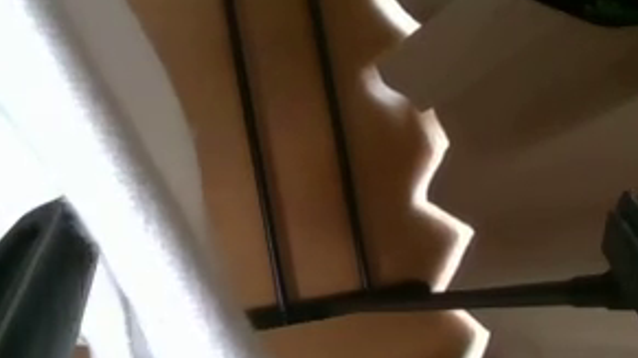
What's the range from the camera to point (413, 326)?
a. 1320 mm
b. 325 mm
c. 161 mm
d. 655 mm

a.

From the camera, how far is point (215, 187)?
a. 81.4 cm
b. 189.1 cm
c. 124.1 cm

c.

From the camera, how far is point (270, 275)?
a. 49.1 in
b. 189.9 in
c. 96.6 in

a.

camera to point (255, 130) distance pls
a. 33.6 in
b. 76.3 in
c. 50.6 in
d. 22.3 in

c.

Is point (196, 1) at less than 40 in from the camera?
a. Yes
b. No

b.

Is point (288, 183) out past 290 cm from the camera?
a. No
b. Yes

a.

